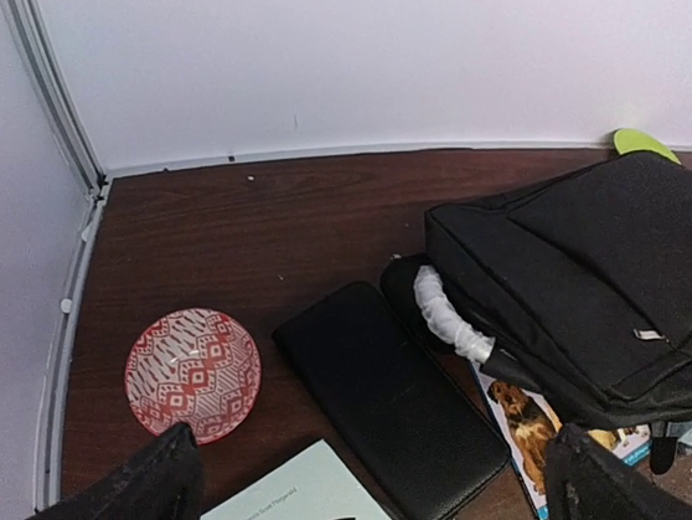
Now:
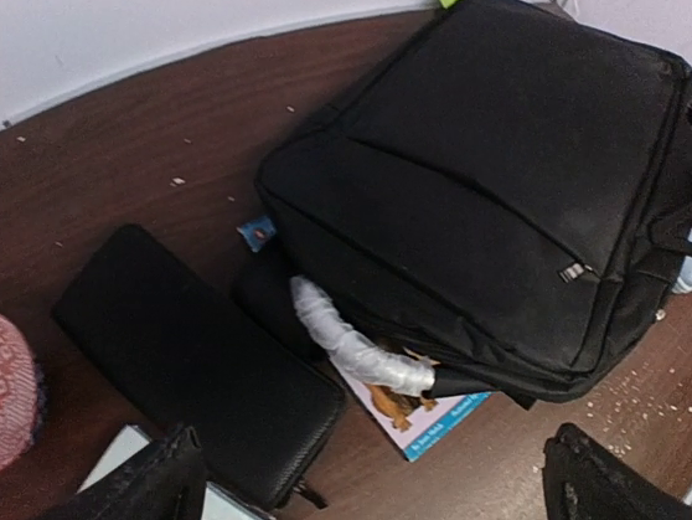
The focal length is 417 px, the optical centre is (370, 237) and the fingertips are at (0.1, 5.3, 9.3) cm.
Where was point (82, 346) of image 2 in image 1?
[294, 366]
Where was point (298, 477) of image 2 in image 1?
[454, 513]
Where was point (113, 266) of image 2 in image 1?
[344, 310]
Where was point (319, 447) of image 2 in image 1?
[476, 493]
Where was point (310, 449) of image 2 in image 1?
[470, 493]
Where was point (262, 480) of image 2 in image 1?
[427, 510]
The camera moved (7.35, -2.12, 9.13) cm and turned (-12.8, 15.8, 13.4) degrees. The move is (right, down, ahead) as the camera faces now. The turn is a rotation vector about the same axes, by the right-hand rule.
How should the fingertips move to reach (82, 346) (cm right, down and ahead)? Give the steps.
Match in image 1: (294, 366)
Lens distortion: too large to triangulate
Depth by eye ≈ 24.9 cm
Right of the camera ≈ -21.1 cm
Down from the camera ≈ 8.0 cm
From the fingertips = (right, down, depth) - fingertips = (-21.1, 8.0, 24.9) - (0.1, 5.3, 9.3) = (-21.2, 2.7, 15.6) cm
Between the fingers? no
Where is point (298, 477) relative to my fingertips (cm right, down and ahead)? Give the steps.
Match in image 1: (454, 513)
Lens distortion: too large to triangulate
Depth by eye ≈ 24.3 cm
Right of the camera ≈ -4.8 cm
Down from the camera ≈ 15.9 cm
From the fingertips = (right, down, depth) - fingertips = (-4.8, 15.9, 24.3) - (0.1, 5.3, 9.3) = (-4.9, 10.6, 15.0) cm
Between the fingers? no
